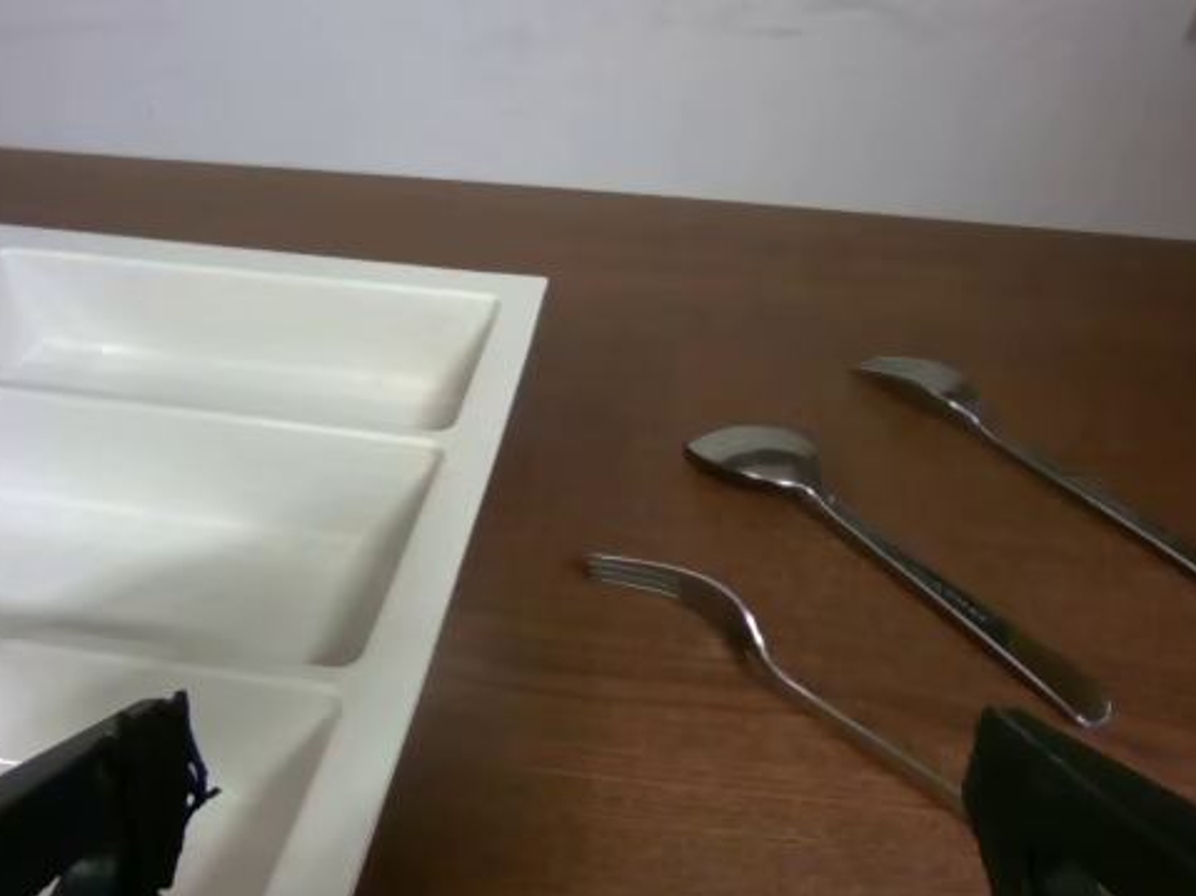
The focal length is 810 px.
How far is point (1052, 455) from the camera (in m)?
0.377
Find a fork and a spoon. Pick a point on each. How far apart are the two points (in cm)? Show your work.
Fork: at (927, 383), depth: about 40.0 cm
Spoon: at (762, 457), depth: about 35.2 cm
Difference across the image: about 10.0 cm
Depth difference = 40.0 - 35.2 = 4.8 cm
Straight-line distance = sqrt(difference across the image^2 + depth difference^2) = sqrt(10.0^2 + 4.8^2) = 11.1 cm
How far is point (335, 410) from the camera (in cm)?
38.2
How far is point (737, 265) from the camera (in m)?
0.513
